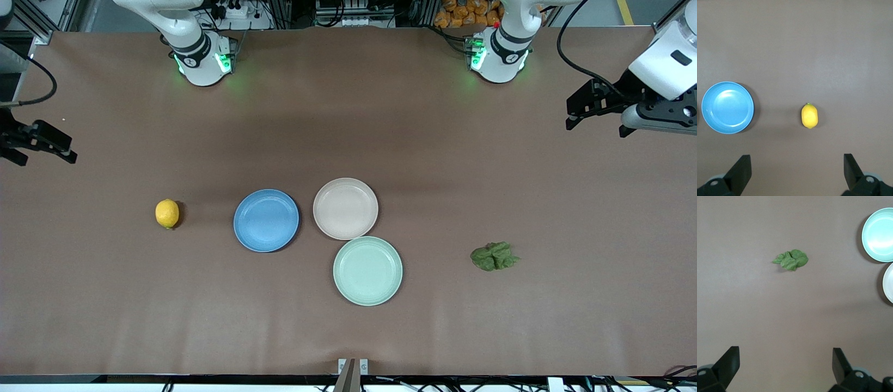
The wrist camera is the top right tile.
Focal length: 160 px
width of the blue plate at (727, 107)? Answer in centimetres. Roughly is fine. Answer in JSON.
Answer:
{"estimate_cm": 20}
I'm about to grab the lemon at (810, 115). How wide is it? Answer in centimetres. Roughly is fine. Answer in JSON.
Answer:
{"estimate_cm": 6}
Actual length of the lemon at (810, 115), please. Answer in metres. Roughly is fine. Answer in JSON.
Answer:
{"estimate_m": 0.09}
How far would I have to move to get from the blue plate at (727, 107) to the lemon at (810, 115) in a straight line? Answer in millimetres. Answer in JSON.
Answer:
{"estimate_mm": 323}
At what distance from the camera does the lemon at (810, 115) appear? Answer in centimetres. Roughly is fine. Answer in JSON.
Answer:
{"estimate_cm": 54}
